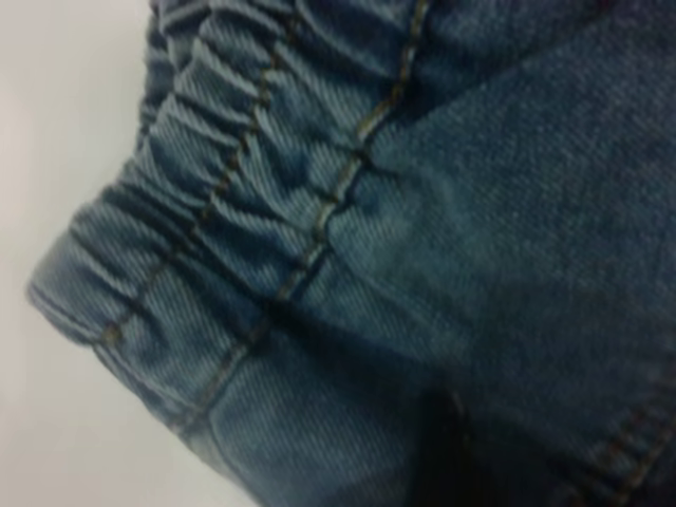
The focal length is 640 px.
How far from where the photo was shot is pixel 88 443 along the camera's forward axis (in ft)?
0.862

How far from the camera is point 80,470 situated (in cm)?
26.9

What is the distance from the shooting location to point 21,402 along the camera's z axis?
0.270m

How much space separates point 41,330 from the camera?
25.2 centimetres

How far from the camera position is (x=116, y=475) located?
0.858ft

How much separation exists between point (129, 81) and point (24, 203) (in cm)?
6.8

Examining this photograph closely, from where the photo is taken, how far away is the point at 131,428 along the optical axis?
251mm

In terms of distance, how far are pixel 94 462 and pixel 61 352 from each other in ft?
0.161

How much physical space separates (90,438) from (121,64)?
0.150m

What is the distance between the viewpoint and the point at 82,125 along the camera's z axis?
0.703ft

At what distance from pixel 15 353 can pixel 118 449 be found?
57 mm

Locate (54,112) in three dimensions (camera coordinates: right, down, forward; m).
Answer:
(-0.093, -0.049, 0.217)

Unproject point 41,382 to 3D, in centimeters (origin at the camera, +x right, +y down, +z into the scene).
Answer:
(-11.7, 5.0, 26.2)

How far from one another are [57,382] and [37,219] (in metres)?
0.068

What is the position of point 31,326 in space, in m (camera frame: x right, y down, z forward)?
(-0.118, 0.026, 0.253)

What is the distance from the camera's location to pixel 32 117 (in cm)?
22.2

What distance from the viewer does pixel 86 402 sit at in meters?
0.257
